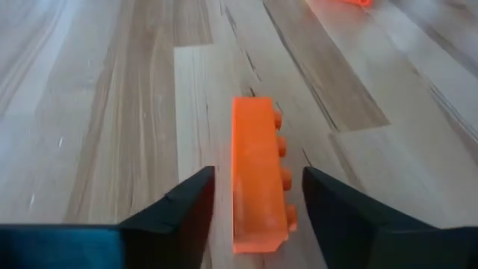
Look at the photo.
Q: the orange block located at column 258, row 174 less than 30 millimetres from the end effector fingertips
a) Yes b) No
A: a
